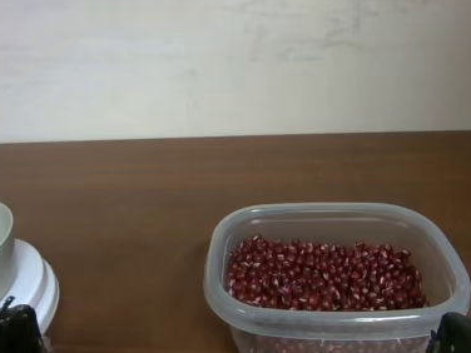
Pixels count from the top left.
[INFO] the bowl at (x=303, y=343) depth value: 239 mm
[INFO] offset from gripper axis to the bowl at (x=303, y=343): 36 mm to the right and 115 mm down
